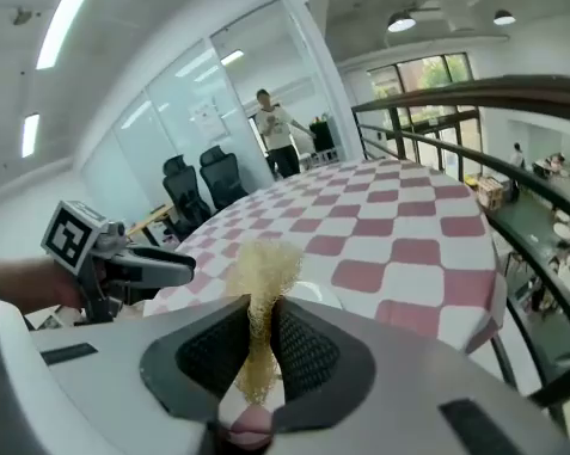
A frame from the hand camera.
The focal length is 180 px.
camera-to-point column 196, row 78 distance: 1.4 m
distance between point column 130, row 215 and point column 188, row 172: 2.2 m
point column 130, row 215 z distance from camera: 2.7 m
larger camera distance point column 301, row 120 or point column 313, row 338: Point column 301, row 120
